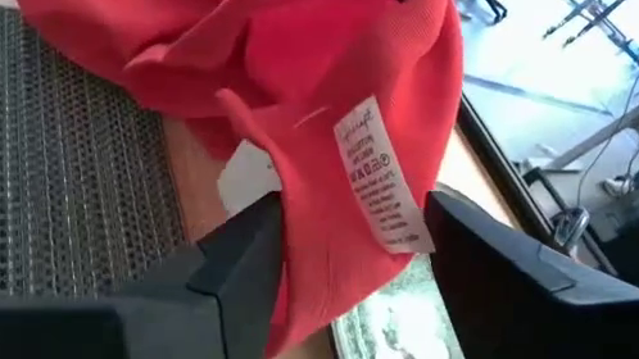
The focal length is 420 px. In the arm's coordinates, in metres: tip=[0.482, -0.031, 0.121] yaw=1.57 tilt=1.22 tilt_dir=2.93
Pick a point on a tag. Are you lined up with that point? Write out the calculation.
Tag: pixel (381, 175)
Spot straight below the gripper: (368, 215)
Offset right in the image ≈ -0.005 m (measured parallel to the ground, though from here the point appears right of the landing spot)
Offset up in the image ≈ 0.002 m
Image right, in the arm's axes = (cos(yaw), sin(yaw)) = (cos(1.57), sin(1.57)) = (0.001, 1.000)
Image up, in the arm's axes = (-sin(yaw), cos(yaw)) = (-1.000, 0.001)
Move = offset right * image right + offset up * image up = -0.005 * (0.001, 1.000) + 0.002 * (-1.000, 0.001) = (-0.002, -0.005) m
Goal = tip + move = (0.482, -0.031) + (-0.002, -0.005) = (0.480, -0.036) m
Length of the move = sqrt((-0.002)^2 + (-0.005)^2) = 0.005 m
Lined up (within 0.02 m)? 0.005 < 0.02, so yes
